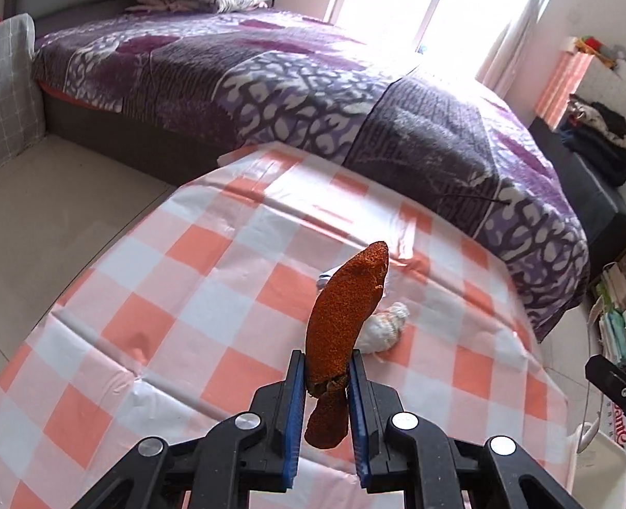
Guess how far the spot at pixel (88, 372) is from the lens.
212 mm from the camera.
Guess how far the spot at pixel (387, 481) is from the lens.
58 mm from the camera.
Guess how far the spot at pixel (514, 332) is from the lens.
371 mm from the camera.
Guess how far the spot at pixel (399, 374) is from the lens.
293 mm from the camera.
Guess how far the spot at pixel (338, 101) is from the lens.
517 mm from the camera.
